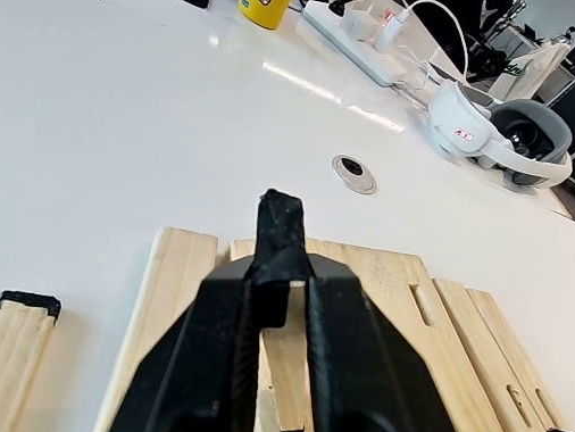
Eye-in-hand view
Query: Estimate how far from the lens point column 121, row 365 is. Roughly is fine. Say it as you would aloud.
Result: fifteen centimetres
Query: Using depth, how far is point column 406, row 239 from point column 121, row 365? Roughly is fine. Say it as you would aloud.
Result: thirty centimetres
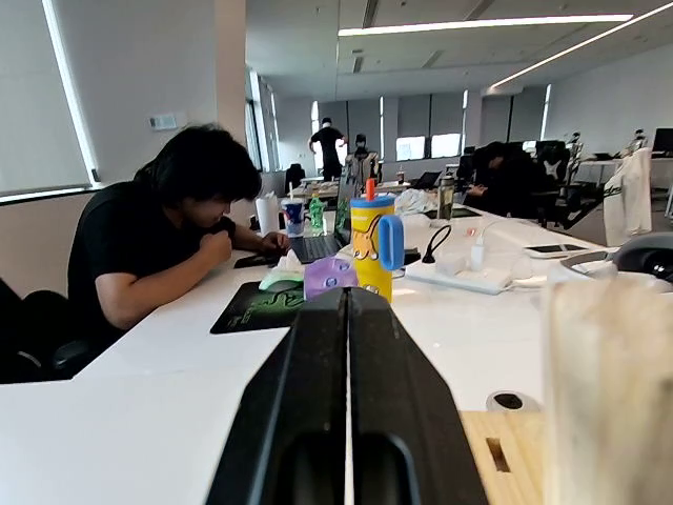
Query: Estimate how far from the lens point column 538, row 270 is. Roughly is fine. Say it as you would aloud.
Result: seventy-four centimetres
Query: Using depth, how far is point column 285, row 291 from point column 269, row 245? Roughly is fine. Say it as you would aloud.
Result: thirty-four centimetres
